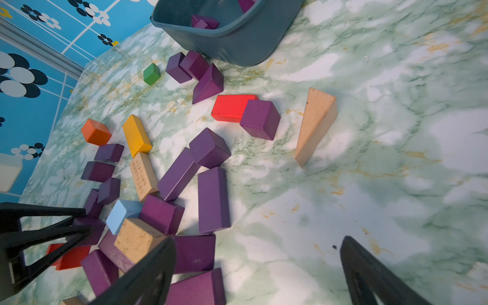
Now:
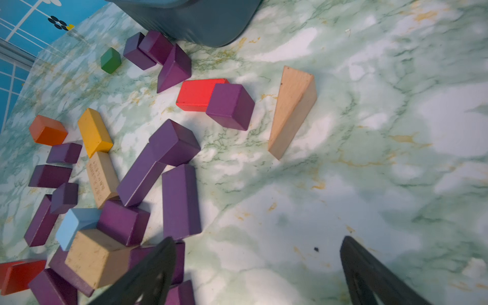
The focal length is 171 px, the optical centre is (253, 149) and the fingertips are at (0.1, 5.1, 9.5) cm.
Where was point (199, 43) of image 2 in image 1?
[231, 62]
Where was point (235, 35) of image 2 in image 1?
[264, 57]
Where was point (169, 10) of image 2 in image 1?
[212, 38]
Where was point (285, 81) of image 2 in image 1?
[310, 101]
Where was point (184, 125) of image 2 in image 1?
[217, 133]
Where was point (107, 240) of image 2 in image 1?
[149, 228]
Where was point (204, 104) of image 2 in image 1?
[238, 116]
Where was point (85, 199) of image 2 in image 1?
[126, 193]
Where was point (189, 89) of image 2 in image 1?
[223, 103]
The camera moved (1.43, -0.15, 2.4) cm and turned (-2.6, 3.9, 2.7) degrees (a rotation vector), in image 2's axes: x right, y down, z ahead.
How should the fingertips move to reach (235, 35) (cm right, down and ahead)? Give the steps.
Match in image 1: (264, 57)
Lens distortion: small
Without the rotation = (264, 57) rotated by (2.6, -3.9, -2.7) degrees = (248, 47)
Parallax in x = 248 − 235 = 13 px
Pixels from centre = 248 − 253 = -5 px
Depth = (focal length × move right − pixels from centre × move ahead) ÷ parallax = (171 × 1.43 − (-5) × 2.4) ÷ 13 = (244.53 − (-12)) ÷ 13 = 256.53 ÷ 13 = 19.7 cm
Right of the camera ≈ -2.1 cm
Down from the camera ≈ -12.2 cm
Offset = (right, down, depth) − fingertips = (-2.1, -12.2, 19.7) − (0.1, 5.1, 9.5) = (-2.2, -17.3, 10.2) cm
Between the fingers? no
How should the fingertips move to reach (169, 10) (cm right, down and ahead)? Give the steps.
Match in image 1: (212, 38)
Lens distortion: small
Without the rotation = (212, 38) rotated by (2.6, -3.9, -2.7) degrees = (192, 27)
Parallax in x = 192 − 169 = 23 px
Pixels from centre = 192 − 253 = -61 px
Depth = (focal length × move right − pixels from centre × move ahead) ÷ parallax = (171 × 1.43 − (-61) × 2.4) ÷ 23 = (244.53 − (-146.4)) ÷ 23 = 390.93 ÷ 23 = 17.0 cm
Right of the camera ≈ -8.5 cm
Down from the camera ≈ -12.9 cm
Offset = (right, down, depth) − fingertips = (-8.5, -12.9, 17.0) − (0.1, 5.1, 9.5) = (-8.6, -18.0, 7.5) cm
Between the fingers? no
